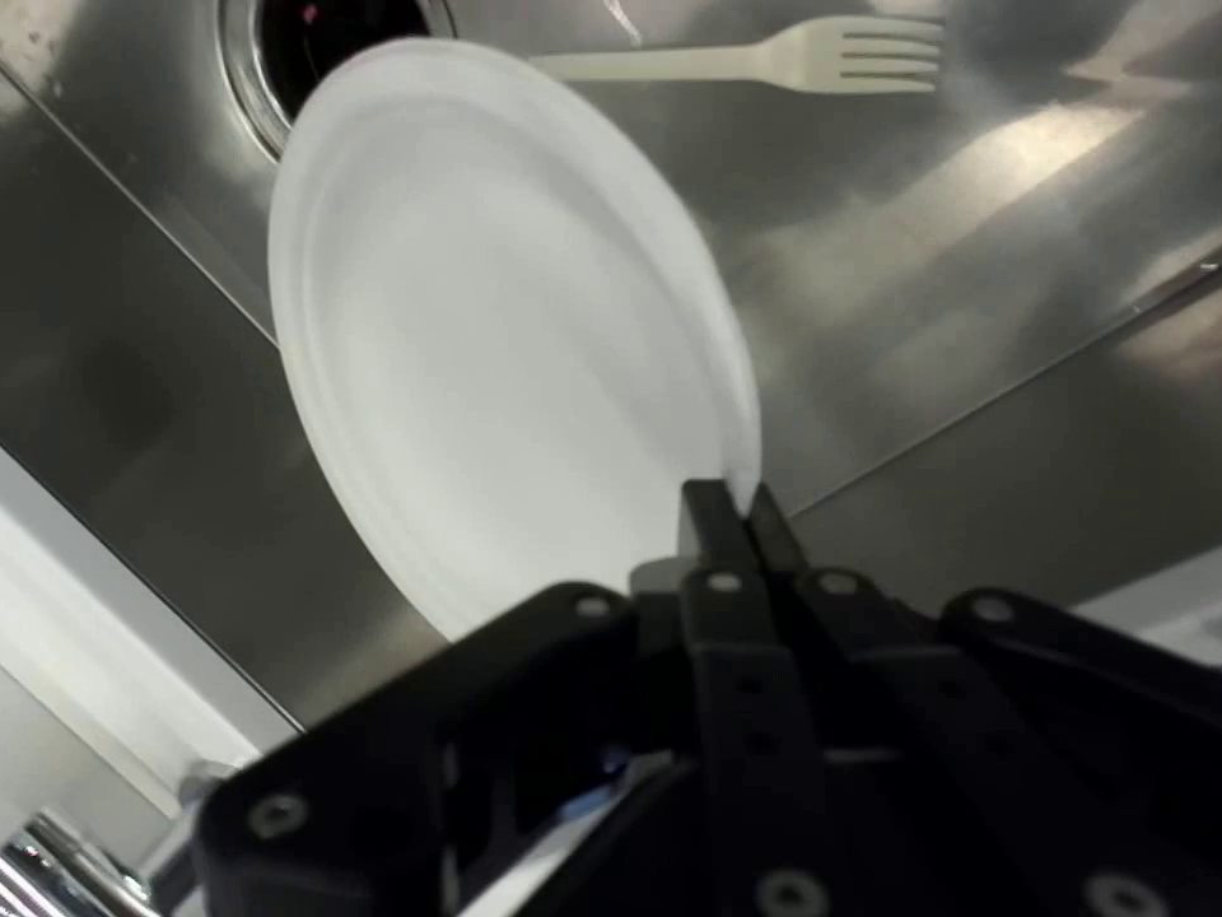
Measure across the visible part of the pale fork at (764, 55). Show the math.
Physical span ≈ 14.6 cm
Opposite edges: (550, 55), (940, 55)
Apparent span = 940 - 550 = 390 px
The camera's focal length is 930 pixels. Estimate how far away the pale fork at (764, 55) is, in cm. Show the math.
Depth = focal length · physical span / apparent span = 930 · 14.6 / 390 = 34.8 cm
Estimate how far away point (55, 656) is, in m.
0.39
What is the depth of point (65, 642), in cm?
38.3
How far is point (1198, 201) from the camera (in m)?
0.31
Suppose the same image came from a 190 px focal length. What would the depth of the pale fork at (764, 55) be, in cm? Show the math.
Depth = focal length · physical span / apparent span = 190 · 14.6 / 390 = 7.1 cm
